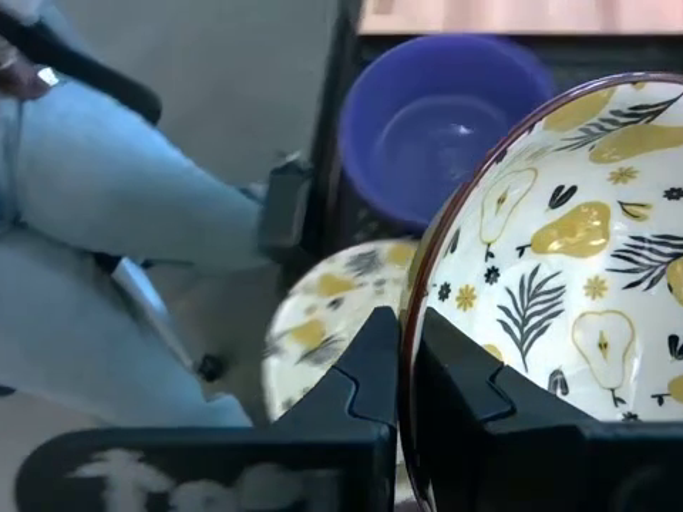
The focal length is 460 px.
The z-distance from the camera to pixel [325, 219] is 297 millimeters.
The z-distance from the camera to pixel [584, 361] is 147 millimeters.
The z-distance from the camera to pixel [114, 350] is 691 millimeters.
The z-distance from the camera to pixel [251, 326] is 1162 millimeters.
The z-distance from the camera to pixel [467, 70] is 275 millimeters.
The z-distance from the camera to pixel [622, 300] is 145 millimeters.
